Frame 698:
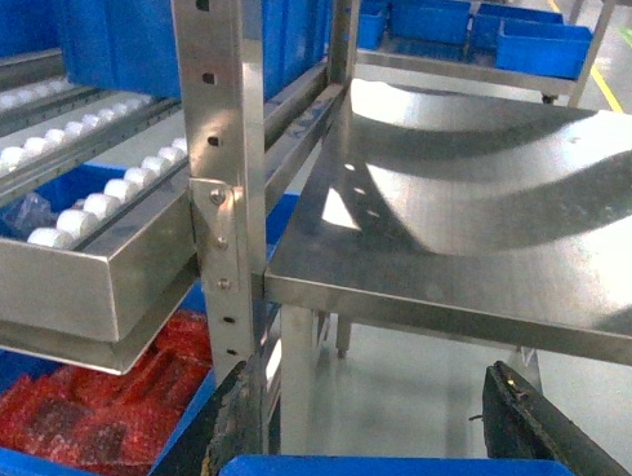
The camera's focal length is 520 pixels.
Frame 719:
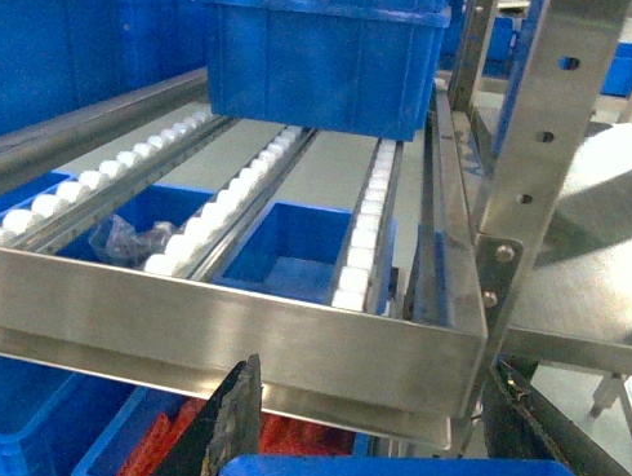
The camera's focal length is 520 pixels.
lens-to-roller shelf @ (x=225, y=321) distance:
33.1 centimeters.
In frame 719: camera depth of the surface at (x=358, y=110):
74.9 centimeters.
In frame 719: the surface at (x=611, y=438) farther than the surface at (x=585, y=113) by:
99.2 centimeters.
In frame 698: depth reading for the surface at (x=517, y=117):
95.4 centimeters.
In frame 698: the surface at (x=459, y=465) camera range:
6.9 centimeters.
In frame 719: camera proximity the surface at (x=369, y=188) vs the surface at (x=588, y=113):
The surface at (x=588, y=113).
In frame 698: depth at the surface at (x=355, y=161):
77.1 centimeters.
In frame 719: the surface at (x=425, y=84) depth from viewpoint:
71.5 centimeters.
